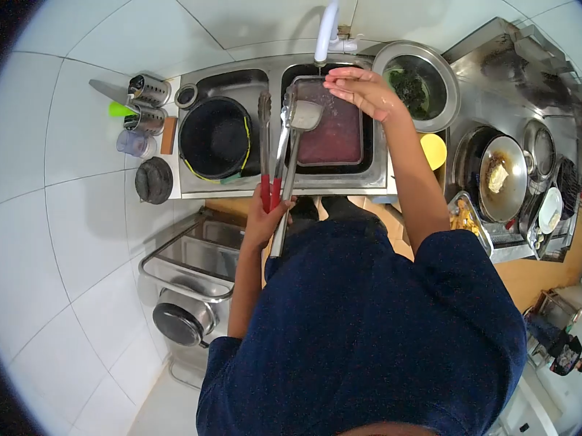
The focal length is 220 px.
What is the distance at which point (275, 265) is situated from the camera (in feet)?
1.45

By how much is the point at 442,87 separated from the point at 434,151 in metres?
0.31

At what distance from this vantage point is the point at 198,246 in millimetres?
1192

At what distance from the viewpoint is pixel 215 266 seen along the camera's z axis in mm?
1224

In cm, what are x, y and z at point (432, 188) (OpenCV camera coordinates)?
(25.3, -5.3, 34.1)

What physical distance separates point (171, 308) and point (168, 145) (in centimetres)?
62.4

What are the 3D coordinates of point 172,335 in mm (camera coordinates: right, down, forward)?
(-508, 488, 747)

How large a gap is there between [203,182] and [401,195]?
69.6 centimetres

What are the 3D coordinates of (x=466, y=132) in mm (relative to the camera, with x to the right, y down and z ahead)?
(650, -327, 598)

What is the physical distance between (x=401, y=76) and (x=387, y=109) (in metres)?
0.43

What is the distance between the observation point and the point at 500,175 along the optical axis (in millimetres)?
566

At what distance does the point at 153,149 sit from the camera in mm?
730

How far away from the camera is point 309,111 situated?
0.67m

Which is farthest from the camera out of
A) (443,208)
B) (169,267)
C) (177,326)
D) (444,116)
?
(169,267)

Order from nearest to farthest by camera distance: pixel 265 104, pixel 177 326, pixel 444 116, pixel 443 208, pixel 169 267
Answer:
pixel 443 208 → pixel 265 104 → pixel 444 116 → pixel 177 326 → pixel 169 267

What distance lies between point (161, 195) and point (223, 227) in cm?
74.4

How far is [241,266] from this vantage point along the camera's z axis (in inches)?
18.05

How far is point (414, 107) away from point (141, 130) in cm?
99.7

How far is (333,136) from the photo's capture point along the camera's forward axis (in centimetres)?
76.6

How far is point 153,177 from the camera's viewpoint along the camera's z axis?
74.9cm

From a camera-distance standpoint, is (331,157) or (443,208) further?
(331,157)

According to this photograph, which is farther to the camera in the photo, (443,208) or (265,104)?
(265,104)
